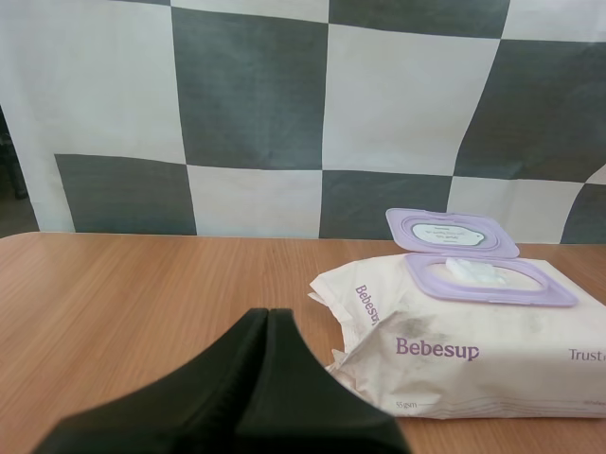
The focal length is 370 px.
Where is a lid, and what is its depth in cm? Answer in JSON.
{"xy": [453, 234], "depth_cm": 33.4}
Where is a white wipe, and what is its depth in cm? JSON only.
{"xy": [426, 357], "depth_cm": 23.0}
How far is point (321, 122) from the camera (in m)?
0.403
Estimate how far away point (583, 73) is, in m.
0.344
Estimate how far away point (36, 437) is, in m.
0.226
